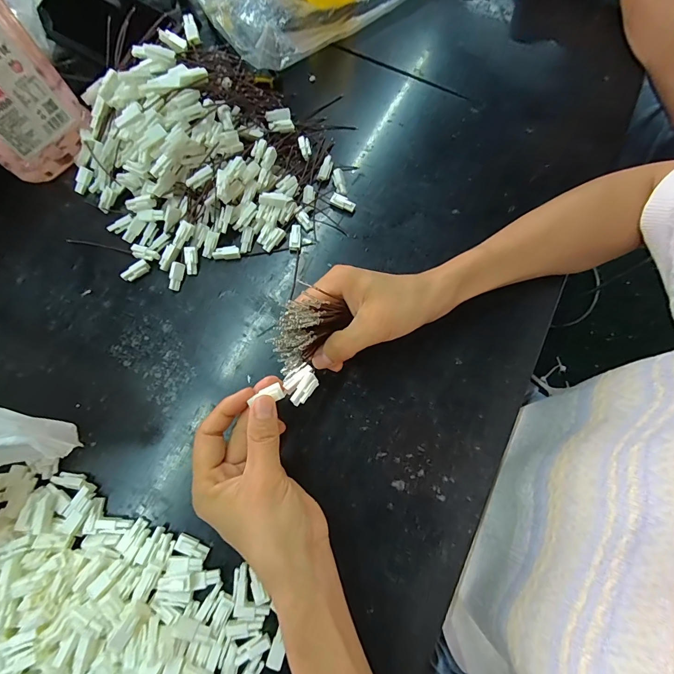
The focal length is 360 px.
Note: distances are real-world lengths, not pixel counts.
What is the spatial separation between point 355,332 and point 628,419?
200 millimetres

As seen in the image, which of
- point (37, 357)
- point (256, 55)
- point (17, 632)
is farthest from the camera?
point (256, 55)

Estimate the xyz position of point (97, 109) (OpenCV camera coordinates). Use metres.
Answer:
(-0.227, -0.216, 0.325)

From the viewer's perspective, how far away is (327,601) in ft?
0.72

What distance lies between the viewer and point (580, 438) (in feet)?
0.91

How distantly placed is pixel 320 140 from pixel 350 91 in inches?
5.41

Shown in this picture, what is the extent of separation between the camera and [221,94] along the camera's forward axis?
31.3cm

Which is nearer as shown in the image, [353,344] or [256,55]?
[353,344]

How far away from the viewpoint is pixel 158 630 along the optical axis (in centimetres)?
24.5

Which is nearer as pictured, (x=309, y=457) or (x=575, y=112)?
(x=309, y=457)

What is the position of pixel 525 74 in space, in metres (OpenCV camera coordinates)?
(0.228, -0.318, 0.429)

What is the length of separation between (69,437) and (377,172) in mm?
344

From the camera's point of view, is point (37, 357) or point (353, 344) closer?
point (353, 344)

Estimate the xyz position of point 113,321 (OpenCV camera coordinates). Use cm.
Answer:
(-20.3, -1.4, 31.6)

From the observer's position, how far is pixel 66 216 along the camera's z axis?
34.1cm

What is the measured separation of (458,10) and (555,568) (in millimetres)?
590

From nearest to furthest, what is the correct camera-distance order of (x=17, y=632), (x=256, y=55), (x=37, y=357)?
1. (x=17, y=632)
2. (x=37, y=357)
3. (x=256, y=55)

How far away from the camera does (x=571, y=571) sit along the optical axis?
0.23 metres

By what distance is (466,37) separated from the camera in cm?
42.7

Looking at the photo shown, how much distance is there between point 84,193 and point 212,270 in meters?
0.16

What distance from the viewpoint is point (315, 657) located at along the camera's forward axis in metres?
0.20

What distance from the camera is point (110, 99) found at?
12.36 inches

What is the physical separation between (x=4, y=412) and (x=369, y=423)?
0.24 m
